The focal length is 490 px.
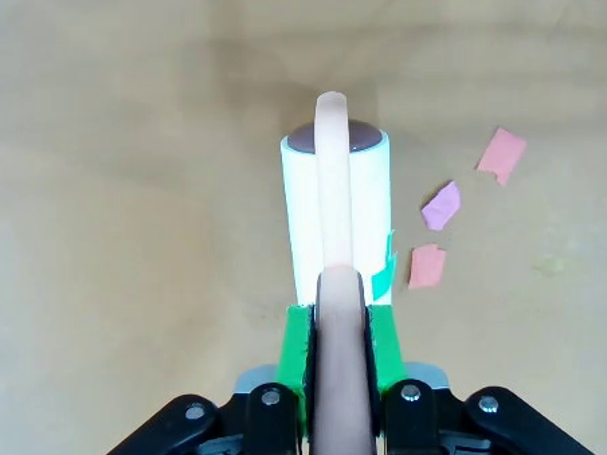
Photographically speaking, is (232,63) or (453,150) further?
(453,150)

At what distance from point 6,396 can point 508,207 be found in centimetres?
34.0

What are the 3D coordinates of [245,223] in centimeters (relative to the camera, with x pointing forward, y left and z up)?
(24.3, 2.9, 0.2)

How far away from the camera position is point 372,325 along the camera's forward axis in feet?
0.445

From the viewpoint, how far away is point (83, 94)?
8.20 inches

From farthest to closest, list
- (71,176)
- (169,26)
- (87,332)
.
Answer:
1. (87,332)
2. (71,176)
3. (169,26)

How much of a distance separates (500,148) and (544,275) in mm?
93

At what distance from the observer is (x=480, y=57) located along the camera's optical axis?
22.0 centimetres

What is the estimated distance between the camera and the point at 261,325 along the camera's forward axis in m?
0.267

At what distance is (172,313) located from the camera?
25.9 centimetres

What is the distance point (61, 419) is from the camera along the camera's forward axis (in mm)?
283

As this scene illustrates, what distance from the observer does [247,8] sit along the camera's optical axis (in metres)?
0.202

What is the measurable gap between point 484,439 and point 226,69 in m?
0.182

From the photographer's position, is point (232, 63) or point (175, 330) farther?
point (175, 330)

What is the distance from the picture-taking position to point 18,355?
26.1 cm

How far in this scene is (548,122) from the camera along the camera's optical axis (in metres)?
0.237

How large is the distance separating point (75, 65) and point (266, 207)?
116 millimetres

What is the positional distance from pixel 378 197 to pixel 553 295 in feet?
0.616

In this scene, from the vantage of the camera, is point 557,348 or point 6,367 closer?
point 6,367

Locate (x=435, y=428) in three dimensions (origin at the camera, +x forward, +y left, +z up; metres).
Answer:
(0.097, -0.028, -0.044)

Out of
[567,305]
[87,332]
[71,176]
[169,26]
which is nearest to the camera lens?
[169,26]

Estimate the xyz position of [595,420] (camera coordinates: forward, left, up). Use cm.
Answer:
(34.9, -25.2, -17.3)

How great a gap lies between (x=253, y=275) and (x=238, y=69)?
0.347 ft
